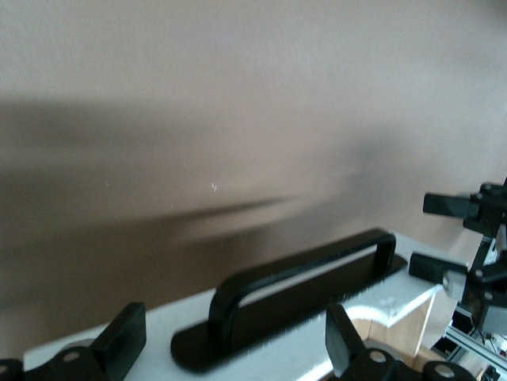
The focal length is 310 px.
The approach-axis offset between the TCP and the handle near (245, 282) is 0.028 metres.
